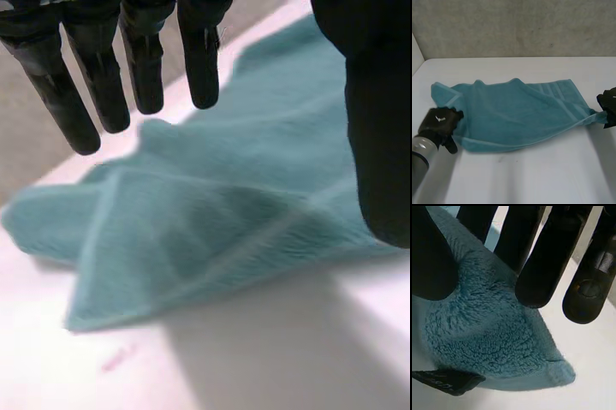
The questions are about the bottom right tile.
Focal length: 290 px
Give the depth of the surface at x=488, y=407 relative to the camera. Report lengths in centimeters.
24.8
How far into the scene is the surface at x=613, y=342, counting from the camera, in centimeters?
53.9
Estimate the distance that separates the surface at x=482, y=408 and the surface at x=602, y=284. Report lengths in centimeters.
16.6
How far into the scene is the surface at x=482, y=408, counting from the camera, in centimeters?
24.3
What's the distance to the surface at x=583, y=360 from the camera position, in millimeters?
416
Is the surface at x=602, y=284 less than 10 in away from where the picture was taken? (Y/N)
Y
